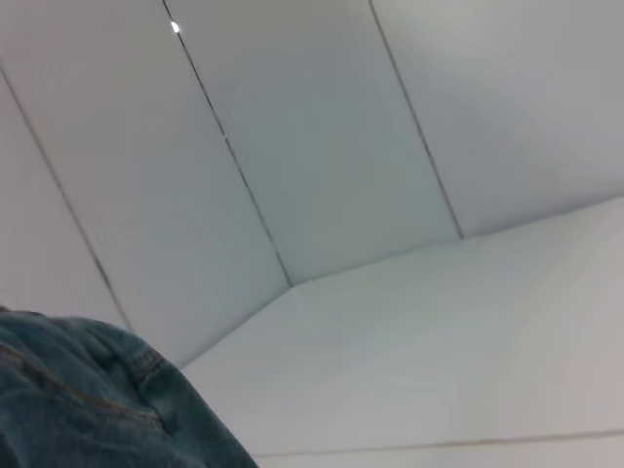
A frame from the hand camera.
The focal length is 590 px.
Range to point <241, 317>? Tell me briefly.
39.2 inches or so.
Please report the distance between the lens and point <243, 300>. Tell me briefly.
39.6 inches, roughly.
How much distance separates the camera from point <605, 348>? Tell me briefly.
Looks like 18.3 inches.
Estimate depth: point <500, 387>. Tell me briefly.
Its depth is about 18.4 inches.
